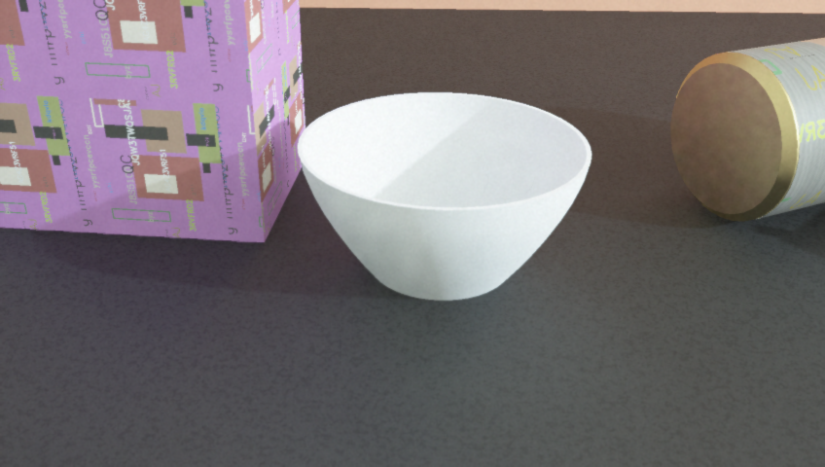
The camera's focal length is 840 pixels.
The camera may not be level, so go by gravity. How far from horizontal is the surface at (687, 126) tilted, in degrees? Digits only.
90
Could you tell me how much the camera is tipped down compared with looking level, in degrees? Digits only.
29
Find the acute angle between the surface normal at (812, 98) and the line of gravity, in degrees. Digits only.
47
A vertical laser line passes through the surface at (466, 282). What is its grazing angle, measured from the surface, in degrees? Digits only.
33
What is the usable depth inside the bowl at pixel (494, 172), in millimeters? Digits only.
44
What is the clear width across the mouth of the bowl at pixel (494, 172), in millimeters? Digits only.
107
